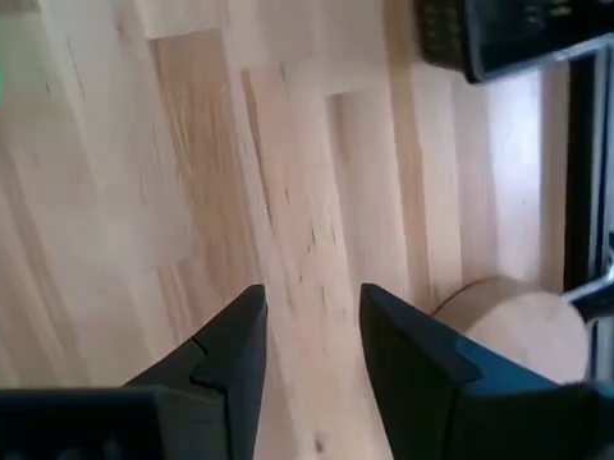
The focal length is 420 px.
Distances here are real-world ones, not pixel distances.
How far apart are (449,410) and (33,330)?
23.2 centimetres

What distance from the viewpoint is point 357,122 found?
257mm

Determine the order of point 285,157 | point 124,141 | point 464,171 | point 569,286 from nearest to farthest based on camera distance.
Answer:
point 124,141
point 285,157
point 464,171
point 569,286

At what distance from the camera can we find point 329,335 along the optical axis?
286 millimetres

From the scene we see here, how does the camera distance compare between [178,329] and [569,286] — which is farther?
[569,286]

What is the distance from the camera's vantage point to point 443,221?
0.977 ft

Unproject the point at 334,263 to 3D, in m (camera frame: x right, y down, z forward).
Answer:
(0.017, 0.022, 0.274)

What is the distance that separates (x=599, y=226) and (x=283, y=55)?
0.272 meters

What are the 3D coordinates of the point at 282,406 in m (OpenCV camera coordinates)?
(-0.018, 0.122, 0.286)

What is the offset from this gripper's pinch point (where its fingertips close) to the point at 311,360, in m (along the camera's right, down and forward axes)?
(0.000, 0.071, 0.176)

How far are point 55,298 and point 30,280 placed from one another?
0.053ft

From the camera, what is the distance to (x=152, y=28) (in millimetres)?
205

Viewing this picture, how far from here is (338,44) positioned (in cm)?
24.2

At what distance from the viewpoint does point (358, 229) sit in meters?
0.274

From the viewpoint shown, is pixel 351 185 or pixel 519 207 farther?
pixel 519 207

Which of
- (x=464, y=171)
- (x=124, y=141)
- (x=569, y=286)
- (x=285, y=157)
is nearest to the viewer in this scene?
(x=124, y=141)

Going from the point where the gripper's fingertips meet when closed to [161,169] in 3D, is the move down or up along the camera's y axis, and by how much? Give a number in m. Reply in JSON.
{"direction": "up", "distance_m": 0.052}

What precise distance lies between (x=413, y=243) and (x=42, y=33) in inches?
9.72

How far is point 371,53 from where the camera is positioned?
0.822ft

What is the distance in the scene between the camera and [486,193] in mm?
305

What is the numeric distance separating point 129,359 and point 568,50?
29.7cm

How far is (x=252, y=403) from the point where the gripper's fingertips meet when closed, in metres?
0.036

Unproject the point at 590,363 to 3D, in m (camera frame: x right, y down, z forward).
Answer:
(0.238, 0.113, 0.365)

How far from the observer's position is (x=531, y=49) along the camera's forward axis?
24.3cm

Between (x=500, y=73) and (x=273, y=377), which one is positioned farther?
(x=273, y=377)

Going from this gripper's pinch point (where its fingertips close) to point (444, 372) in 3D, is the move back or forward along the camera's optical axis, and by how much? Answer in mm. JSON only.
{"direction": "back", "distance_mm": 44}
